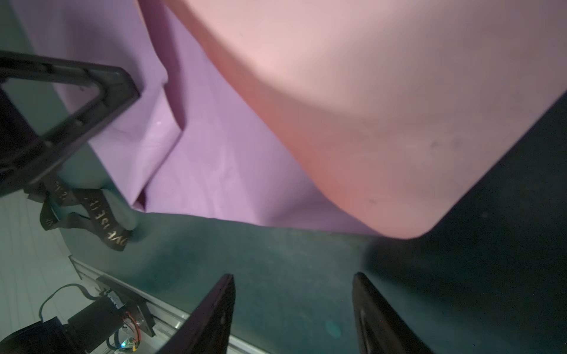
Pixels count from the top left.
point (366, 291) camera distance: 0.08 metres
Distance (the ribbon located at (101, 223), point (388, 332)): 0.32 metres
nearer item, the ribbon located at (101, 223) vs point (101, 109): Point (101, 109)
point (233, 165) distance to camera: 0.12 metres
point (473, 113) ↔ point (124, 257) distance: 0.42 metres
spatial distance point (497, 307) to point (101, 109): 0.20 metres
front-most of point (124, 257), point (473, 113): Point (473, 113)
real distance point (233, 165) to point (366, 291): 0.09 metres
